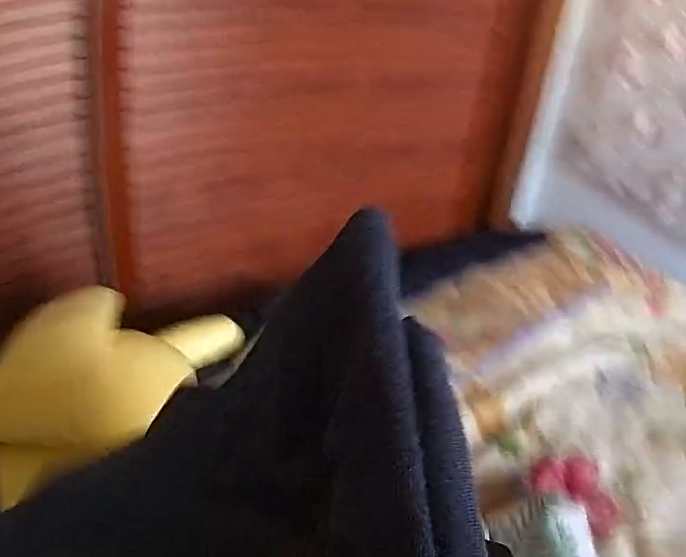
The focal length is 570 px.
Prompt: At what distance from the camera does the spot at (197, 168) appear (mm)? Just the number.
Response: 737

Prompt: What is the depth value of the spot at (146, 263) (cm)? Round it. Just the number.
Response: 76

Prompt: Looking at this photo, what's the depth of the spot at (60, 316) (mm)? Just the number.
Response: 526

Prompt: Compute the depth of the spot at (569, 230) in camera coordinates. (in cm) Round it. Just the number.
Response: 111

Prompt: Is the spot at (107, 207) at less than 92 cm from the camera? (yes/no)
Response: Yes

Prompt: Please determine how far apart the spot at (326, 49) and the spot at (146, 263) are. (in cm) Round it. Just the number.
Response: 38

